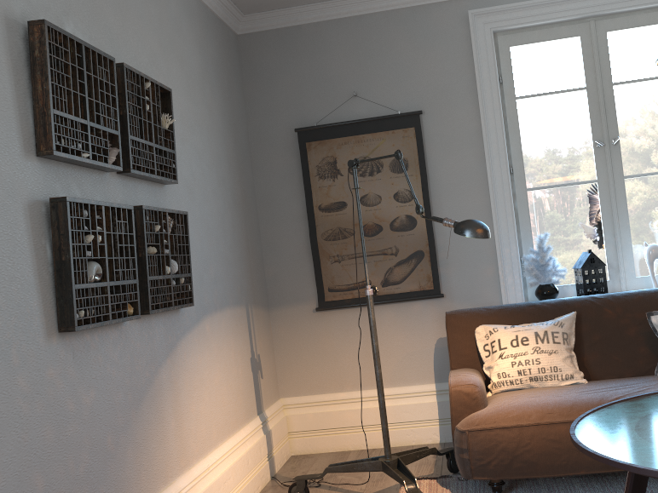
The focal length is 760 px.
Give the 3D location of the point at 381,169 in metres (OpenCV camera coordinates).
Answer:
(0.32, -0.47, 4.59)

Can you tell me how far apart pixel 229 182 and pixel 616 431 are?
8.40 ft

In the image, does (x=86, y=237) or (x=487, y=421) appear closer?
(x=86, y=237)

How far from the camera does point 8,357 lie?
2090mm

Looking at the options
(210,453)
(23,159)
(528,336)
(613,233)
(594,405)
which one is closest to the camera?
(23,159)

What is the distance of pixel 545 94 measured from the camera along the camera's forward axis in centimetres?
450

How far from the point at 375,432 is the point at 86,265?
263 cm

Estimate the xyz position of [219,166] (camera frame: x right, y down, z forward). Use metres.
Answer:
(-0.59, -0.43, 4.12)

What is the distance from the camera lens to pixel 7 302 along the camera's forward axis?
212 cm

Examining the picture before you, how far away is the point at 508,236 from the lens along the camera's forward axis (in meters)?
4.47

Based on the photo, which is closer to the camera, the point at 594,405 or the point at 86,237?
the point at 86,237

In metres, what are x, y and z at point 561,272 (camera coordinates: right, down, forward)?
(1.36, 0.15, 4.37)

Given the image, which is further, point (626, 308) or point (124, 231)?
point (626, 308)

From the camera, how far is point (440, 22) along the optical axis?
458cm

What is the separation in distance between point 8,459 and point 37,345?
340 mm

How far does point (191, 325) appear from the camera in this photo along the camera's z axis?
3428 millimetres

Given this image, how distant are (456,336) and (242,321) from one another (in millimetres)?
1172

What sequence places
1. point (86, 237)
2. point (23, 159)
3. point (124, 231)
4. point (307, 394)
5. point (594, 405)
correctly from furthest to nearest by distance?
point (307, 394) → point (594, 405) → point (124, 231) → point (86, 237) → point (23, 159)

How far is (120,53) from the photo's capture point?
10.0ft

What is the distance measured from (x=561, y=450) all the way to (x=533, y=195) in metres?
1.83

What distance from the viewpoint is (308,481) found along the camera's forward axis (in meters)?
4.05

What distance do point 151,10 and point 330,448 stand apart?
2.71m

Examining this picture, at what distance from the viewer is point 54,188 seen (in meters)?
2.44
